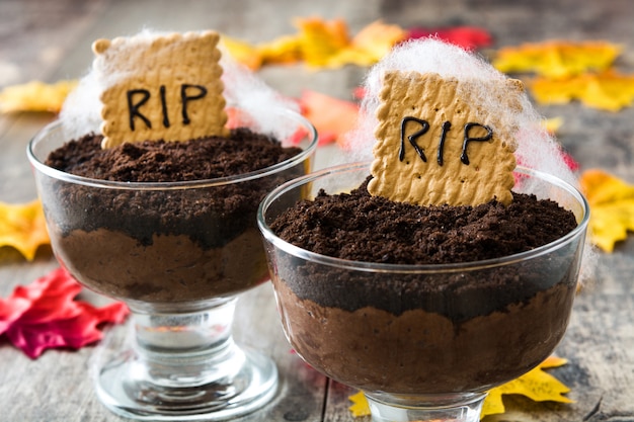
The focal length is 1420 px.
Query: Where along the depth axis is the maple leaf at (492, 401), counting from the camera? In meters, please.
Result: Roughly 0.549 meters.
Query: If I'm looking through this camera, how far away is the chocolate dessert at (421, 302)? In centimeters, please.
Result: Roughly 45.1 centimeters.
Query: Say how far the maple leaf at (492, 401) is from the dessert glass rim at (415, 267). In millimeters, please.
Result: Roughly 121 millimeters.
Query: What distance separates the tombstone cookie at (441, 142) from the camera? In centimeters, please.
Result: Roughly 51.3 centimeters.
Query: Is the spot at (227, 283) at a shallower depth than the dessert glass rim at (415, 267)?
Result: No.
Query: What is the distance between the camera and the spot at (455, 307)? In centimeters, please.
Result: Roughly 45.2 centimeters.
